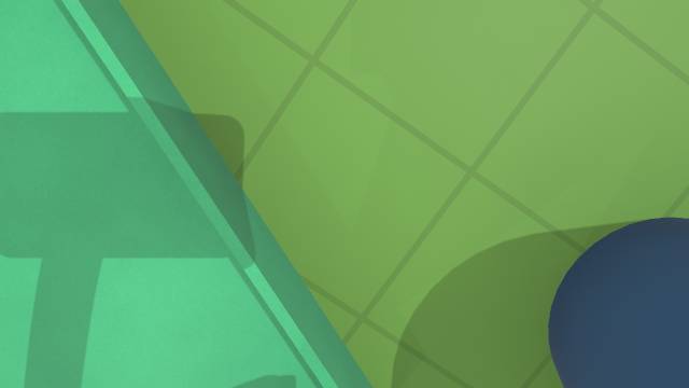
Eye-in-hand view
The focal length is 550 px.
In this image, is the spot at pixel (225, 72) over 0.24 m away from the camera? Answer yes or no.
no
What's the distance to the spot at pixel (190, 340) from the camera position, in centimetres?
15.5 cm
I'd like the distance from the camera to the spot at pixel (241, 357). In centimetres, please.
15.6 cm
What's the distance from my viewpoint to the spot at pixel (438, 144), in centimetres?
14.7 cm
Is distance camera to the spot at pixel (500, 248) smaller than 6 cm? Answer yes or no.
no
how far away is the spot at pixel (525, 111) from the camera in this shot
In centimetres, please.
14.5 cm
